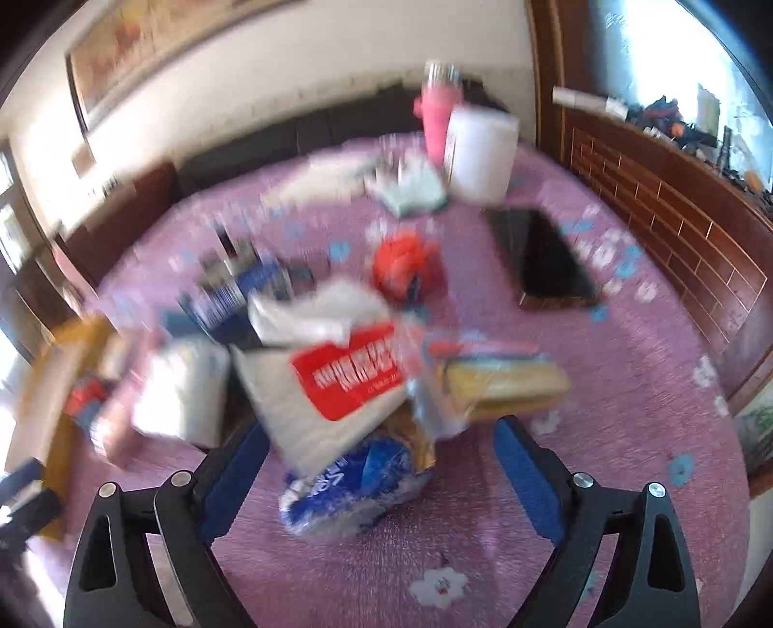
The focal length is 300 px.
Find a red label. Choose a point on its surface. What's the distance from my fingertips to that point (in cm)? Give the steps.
Where the fingertips would meet: at (384, 415), depth ≈ 12.9 cm
Red label: at (339, 380), depth ≈ 13.0 cm
Forward = object depth - fingertip depth = 13.0 - 12.9 = 0.1 cm
Right of the fingertips ≈ -2.0 cm
Down from the fingertips ≈ -1.6 cm
Distance = √(forward² + right² + down²) = √(0.1² + (-2.0)² + (-1.6)²) = 2.6 cm
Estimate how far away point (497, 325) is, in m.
0.204
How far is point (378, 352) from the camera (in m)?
0.140
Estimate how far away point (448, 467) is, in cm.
14.7
